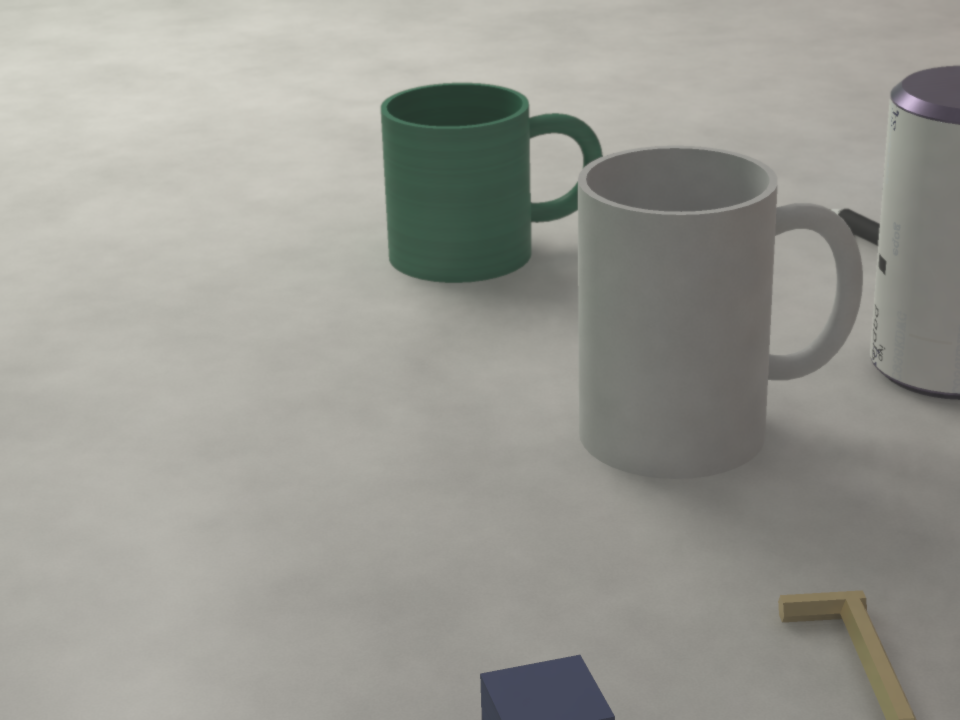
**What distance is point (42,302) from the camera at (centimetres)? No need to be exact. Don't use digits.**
eighty-two centimetres

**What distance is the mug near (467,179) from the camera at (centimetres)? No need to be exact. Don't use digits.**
eighty centimetres

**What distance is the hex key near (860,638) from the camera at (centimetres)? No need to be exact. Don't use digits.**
fifty-five centimetres

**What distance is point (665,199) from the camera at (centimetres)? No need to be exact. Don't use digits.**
sixty-eight centimetres

